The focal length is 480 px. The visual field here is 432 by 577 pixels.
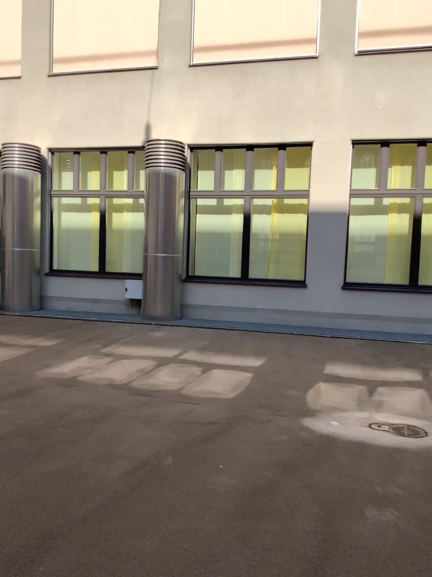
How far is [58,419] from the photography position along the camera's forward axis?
4.09 meters

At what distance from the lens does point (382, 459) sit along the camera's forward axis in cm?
361

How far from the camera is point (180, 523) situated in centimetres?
260

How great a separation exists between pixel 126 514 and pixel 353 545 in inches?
48.4

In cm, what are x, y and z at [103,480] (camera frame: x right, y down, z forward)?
(-73, 124, 306)

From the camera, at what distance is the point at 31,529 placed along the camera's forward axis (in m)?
2.46

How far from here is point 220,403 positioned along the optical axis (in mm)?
4793

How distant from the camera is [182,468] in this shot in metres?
3.30

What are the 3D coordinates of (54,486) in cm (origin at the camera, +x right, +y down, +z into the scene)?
(-100, 123, 294)

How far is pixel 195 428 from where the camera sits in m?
4.10

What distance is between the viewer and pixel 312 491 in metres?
3.04

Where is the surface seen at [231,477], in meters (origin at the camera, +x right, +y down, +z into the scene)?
(0.10, 1.27, 3.19)

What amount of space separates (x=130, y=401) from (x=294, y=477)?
2008mm

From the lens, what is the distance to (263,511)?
2.76 meters
